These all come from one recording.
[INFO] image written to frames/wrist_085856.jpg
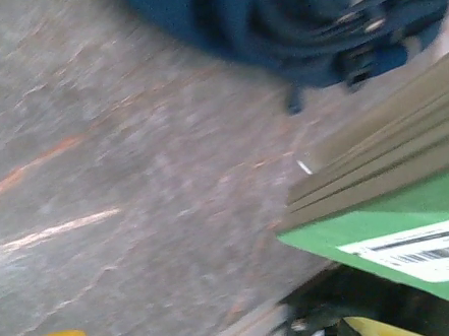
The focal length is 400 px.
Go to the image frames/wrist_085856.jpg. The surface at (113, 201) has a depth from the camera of 24.3 centimetres.
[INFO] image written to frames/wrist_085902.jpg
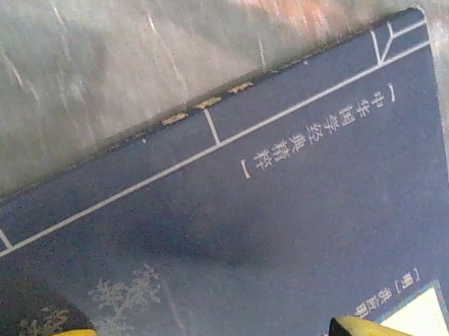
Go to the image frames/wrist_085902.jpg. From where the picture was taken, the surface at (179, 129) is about 9.0 centimetres away.
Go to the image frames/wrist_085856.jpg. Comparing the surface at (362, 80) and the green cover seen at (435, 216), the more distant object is the surface at (362, 80).
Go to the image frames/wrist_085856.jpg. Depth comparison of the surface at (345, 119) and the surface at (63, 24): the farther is the surface at (345, 119).
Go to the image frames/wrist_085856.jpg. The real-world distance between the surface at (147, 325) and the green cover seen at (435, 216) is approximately 23.7 centimetres.
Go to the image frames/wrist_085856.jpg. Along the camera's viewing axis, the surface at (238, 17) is 20.7 centimetres out.
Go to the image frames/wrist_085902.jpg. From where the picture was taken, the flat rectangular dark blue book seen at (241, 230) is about 10.1 centimetres away.
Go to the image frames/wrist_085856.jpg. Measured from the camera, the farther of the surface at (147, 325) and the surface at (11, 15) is the surface at (147, 325).
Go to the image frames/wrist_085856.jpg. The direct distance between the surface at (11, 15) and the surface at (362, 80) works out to 27.0 centimetres.
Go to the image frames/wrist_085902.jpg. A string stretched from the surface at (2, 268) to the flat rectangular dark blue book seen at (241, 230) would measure 5.5 centimetres.
